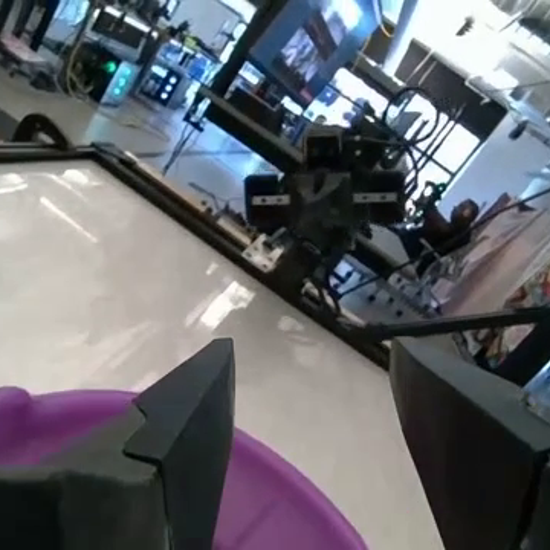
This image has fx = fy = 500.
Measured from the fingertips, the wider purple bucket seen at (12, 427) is 8.8 cm away.
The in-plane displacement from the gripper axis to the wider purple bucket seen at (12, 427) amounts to 8.0 cm left and 3.0 cm down.
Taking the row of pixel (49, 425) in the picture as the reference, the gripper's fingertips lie above it.
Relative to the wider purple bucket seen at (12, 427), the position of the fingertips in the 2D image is higher.
